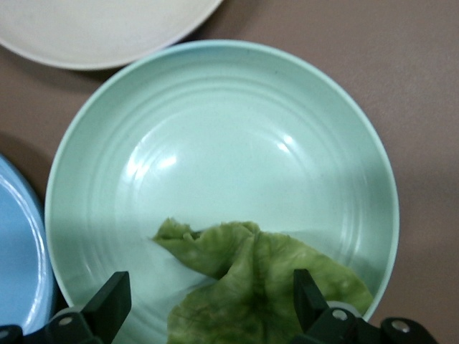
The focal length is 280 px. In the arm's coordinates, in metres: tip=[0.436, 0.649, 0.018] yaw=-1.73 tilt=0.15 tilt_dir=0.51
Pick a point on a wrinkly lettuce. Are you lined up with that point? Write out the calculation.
Wrinkly lettuce: at (258, 287)
Going straight down, the gripper lands at: (213, 274)
Offset right in the image ~ 0.027 m
Offset up in the image ~ -0.003 m
Image right, in the arm's axes = (cos(yaw), sin(yaw)) = (cos(-1.73), sin(-1.73)) = (-0.159, -0.987)
Image up, in the arm's axes = (-sin(yaw), cos(yaw)) = (0.987, -0.159)
Move = offset right * image right + offset up * image up = 0.027 * (-0.159, -0.987) + (-0.003) * (0.987, -0.159) = (-0.007, -0.026) m
New position = tip + move = (0.436, 0.649) + (-0.007, -0.026) = (0.429, 0.623) m
Distance to move = sqrt((-0.007)**2 + (-0.026)**2) = 0.027 m
Lined up (within 0.02 m)? 0.027 >= 0.02, so no
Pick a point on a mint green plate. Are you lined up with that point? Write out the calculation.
Mint green plate: at (215, 128)
Going straight down, the gripper lands at: (213, 274)
Offset right in the image ~ 0.002 m
Offset up in the image ~ 0.087 m
Image right, in the arm's axes = (cos(yaw), sin(yaw)) = (cos(-1.73), sin(-1.73)) = (-0.159, -0.987)
Image up, in the arm's axes = (-sin(yaw), cos(yaw)) = (0.987, -0.159)
Move = offset right * image right + offset up * image up = 0.002 * (-0.159, -0.987) + 0.087 * (0.987, -0.159) = (0.086, -0.016) m
New position = tip + move = (0.436, 0.649) + (0.086, -0.016) = (0.522, 0.633) m
Distance to move = sqrt(0.086**2 + (-0.016)**2) = 0.087 m
Lined up (within 0.02 m)? 0.087 >= 0.02, so no
